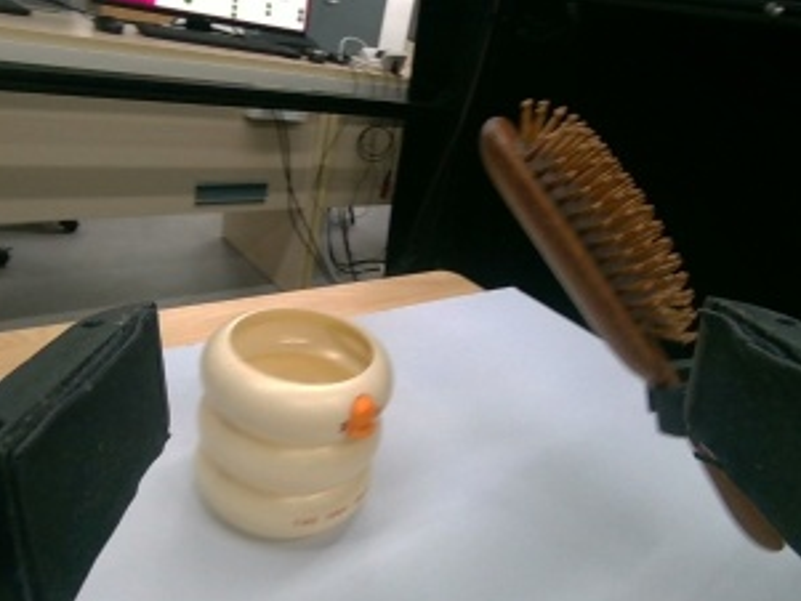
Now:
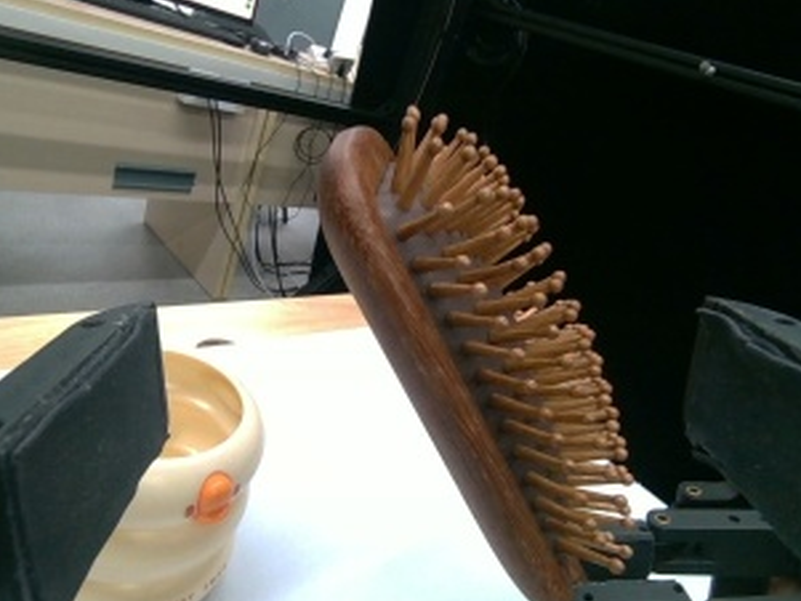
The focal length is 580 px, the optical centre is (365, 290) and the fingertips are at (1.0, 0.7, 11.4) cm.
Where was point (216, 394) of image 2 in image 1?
[343, 344]
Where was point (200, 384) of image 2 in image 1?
[328, 336]
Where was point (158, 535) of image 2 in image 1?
[312, 451]
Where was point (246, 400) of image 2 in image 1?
[373, 344]
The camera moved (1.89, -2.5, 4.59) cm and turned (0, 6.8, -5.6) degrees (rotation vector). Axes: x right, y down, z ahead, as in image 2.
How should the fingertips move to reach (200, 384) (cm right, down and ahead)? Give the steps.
Match in image 1: (328, 336)
Lens distortion: small
Without the rotation = (328, 336) rotated by (0, -6.8, 5.6) degrees = (254, 329)
Shift in y = 329 - 384 = -55 px
Pixels from centre = 329 - 290 = 39 px
Depth = (focal length · move down - pixels from centre · move ahead) / shift = (580 · (-2.5) - 39 · 4.59) / (-55) = (-1450 - 179.01) / (-55) = -1629.01 / (-55) = 29.6 cm
Right of the camera = (x - centre x) · depth / focal length = (200 - 365) · 29.6 / 580 = -8.4 cm
Down from the camera = (y - centre y) · depth / focal length = (384 - 290) · 29.6 / 580 = 4.8 cm
From the fingertips = (right, down, depth) - fingertips = (-8.4, 4.8, 29.6) - (1.0, 0.7, 11.4) = (-9.4, 4.1, 18.2) cm
Between the fingers? no
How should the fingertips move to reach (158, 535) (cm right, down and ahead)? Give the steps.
Match in image 1: (312, 451)
Lens distortion: small
Without the rotation = (312, 451) rotated by (0, -6.8, 5.6) degrees = (226, 445)
Shift in y = 445 - 535 = -90 px
Pixels from centre = 445 - 290 = 155 px
Depth = (focal length · move down - pixels from centre · move ahead) / shift = (580 · (-2.5) - 155 · 4.59) / (-90) = (-1450 - 711.45) / (-90) = -2161.45 / (-90) = 24.0 cm
Right of the camera ≈ -8.7 cm
Down from the camera ≈ 10.3 cm
From the fingertips = (right, down, depth) - fingertips = (-8.7, 10.3, 24.0) - (1.0, 0.7, 11.4) = (-9.7, 9.6, 12.6) cm
Between the fingers? no
